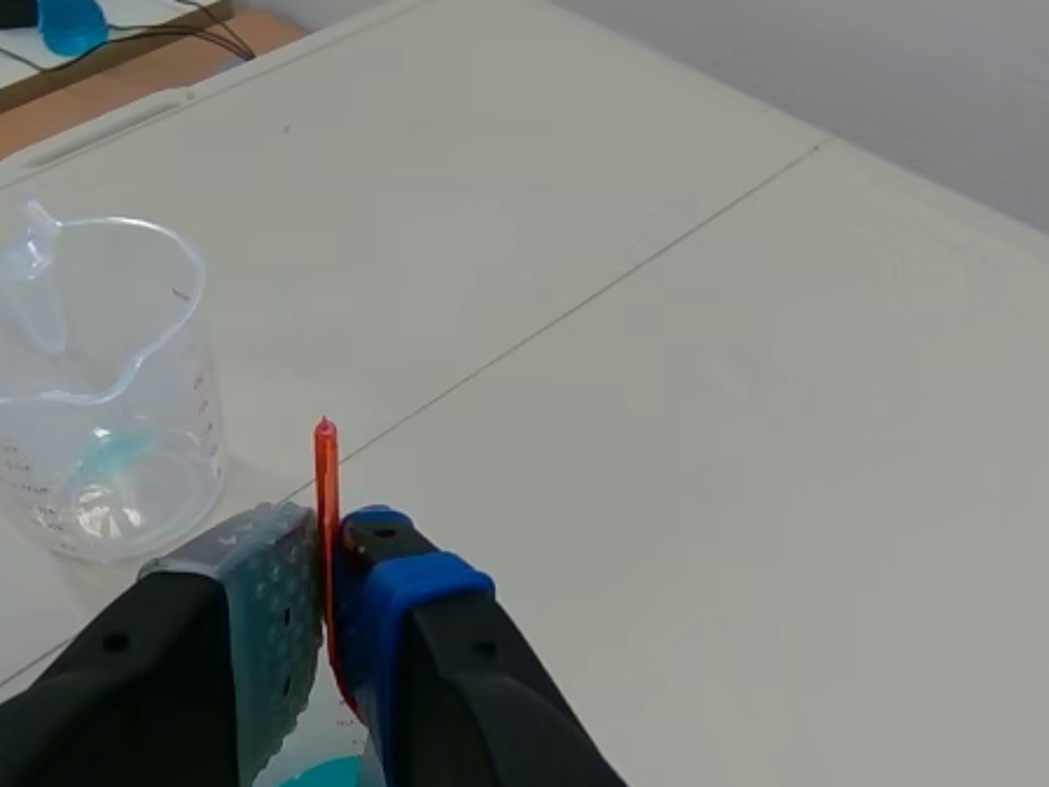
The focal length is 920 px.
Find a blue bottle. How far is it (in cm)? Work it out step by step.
Position in the image: (71, 24)
Edge pixels: (39, 13), (99, 7)
Span in the image = sqrt((99 - 39)^2 + (13 - 7)^2) = 60 px
Physical span ≈ 6.1 cm
Depth = focal length * physical span / span in the image = 920 * 6.1 / 60 = 93.5 cm
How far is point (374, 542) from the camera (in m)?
0.12
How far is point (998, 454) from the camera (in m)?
0.34
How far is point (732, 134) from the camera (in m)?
0.47
